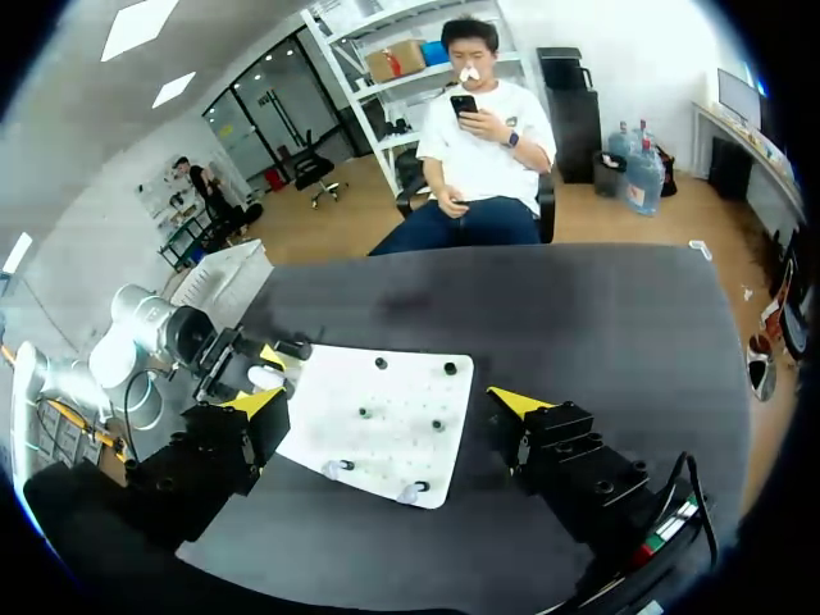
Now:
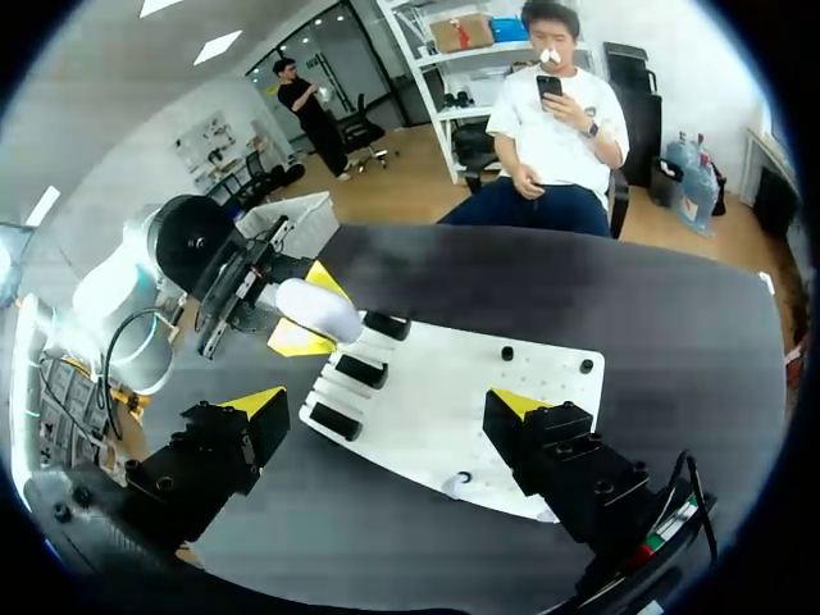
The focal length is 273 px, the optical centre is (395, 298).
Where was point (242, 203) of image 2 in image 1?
[205, 245]
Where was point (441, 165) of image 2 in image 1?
[388, 193]
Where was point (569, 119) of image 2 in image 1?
[488, 134]
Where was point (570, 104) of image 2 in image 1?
[488, 119]
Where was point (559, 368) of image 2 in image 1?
[429, 371]
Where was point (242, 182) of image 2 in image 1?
[203, 225]
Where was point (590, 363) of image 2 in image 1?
[455, 363]
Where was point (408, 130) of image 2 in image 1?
[357, 160]
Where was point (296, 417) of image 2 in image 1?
hidden
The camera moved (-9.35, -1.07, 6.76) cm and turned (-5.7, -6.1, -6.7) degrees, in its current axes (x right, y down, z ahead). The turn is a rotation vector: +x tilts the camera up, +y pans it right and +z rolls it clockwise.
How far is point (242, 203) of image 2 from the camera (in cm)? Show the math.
Same point in image 1: (205, 245)
Lens distortion: too large to triangulate
Depth ≈ 297.3 cm
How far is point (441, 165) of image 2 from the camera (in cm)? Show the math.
Same point in image 1: (388, 193)
Lens distortion: too large to triangulate
Depth ≈ 219.3 cm
